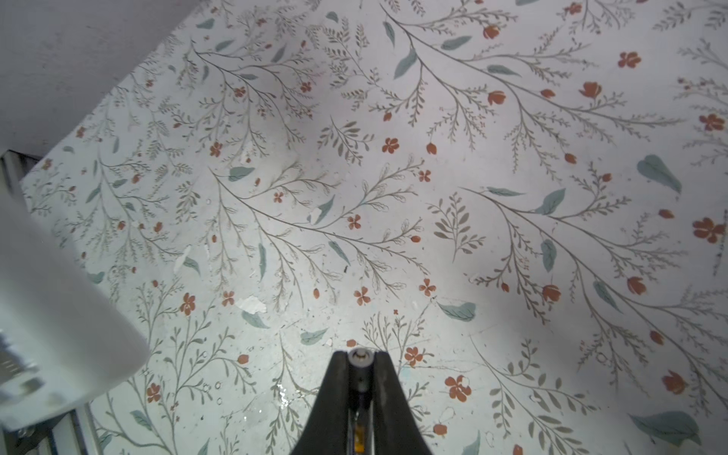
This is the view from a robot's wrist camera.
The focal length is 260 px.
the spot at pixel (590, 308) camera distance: 18 cm
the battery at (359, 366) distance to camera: 8 cm
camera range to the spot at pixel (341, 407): 7 cm
